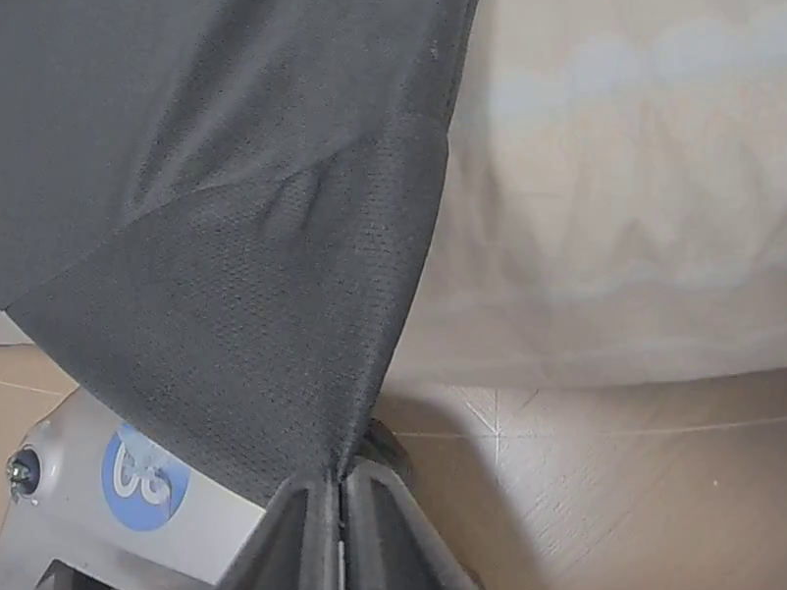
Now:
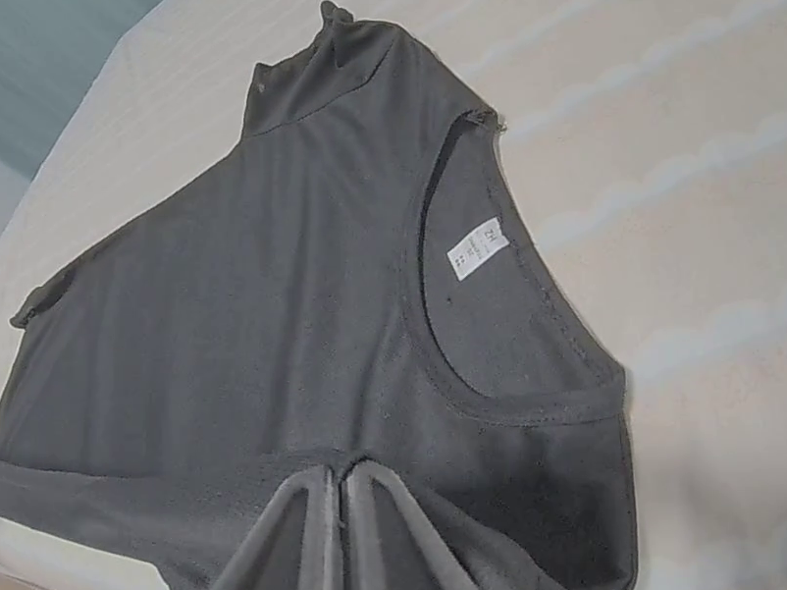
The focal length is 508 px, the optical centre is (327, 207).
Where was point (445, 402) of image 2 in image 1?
out of view
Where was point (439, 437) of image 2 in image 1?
out of view
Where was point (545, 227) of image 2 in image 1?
out of view
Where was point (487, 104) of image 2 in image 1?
out of view
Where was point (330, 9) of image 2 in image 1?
out of view
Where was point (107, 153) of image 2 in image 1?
out of view
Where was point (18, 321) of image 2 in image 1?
out of view
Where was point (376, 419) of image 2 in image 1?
out of view
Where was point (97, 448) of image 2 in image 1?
out of view
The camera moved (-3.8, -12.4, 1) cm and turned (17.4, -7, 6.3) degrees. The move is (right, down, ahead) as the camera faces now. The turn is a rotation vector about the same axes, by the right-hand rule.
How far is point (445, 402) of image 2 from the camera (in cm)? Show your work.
Same point in image 1: out of view, so can't triangulate
Depth by eye ≈ 21.1 cm
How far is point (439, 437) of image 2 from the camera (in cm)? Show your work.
Same point in image 1: out of view, so can't triangulate
Depth by eye ≈ 20.3 cm
